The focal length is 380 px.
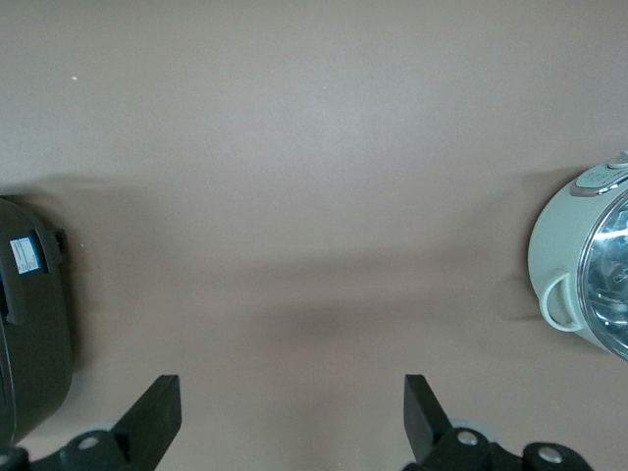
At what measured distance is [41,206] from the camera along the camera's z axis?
0.572 meters

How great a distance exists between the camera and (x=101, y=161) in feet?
1.827

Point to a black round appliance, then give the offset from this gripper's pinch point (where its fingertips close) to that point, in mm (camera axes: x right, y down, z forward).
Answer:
[34, 333], offset (-364, 62, 336)

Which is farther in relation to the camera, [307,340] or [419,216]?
[307,340]

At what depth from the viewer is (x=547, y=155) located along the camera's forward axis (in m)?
0.520

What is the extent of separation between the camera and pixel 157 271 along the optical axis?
578 millimetres

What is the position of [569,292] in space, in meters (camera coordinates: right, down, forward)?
(0.290, 0.061, 0.433)

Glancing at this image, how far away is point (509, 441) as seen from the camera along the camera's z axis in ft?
1.925

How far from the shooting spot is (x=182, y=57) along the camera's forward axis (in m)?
0.528

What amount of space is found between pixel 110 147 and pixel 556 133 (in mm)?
632

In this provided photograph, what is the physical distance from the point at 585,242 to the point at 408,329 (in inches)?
10.10

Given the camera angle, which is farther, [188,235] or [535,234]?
[188,235]

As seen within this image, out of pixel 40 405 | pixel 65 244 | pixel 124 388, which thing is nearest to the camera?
pixel 40 405

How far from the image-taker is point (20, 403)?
1.540 feet

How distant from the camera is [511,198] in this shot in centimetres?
53.2

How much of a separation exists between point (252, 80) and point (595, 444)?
0.746 metres

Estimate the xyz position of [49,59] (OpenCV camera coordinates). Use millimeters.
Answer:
(-382, -258, 539)

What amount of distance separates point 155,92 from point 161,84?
1.4 centimetres
